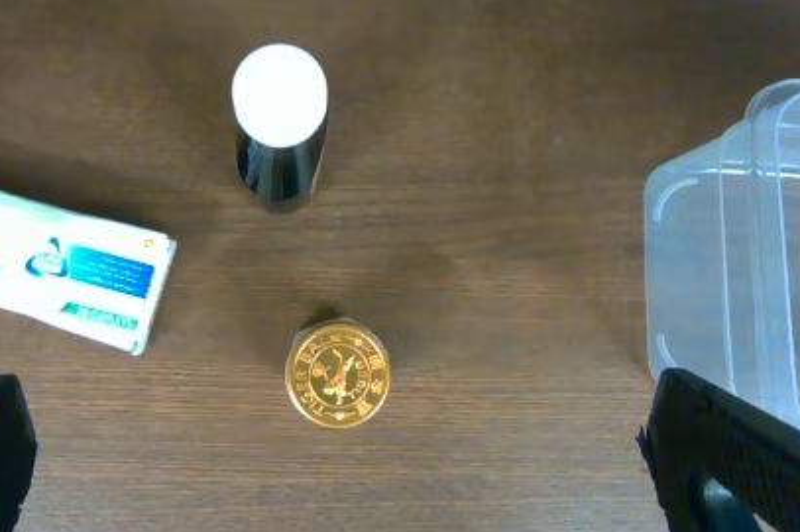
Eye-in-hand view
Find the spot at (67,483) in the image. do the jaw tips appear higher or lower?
higher

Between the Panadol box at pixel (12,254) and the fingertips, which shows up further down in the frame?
the fingertips

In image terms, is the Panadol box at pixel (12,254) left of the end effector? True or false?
true

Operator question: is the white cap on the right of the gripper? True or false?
false

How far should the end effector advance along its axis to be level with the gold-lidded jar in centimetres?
roughly 11.5 centimetres

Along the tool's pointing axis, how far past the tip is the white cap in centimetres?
roughly 11.9 centimetres

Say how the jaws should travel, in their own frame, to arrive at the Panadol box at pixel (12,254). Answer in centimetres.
left 13.6 centimetres, down 6.9 centimetres, forward 14.9 centimetres

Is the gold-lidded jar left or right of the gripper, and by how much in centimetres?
left 0.2 centimetres

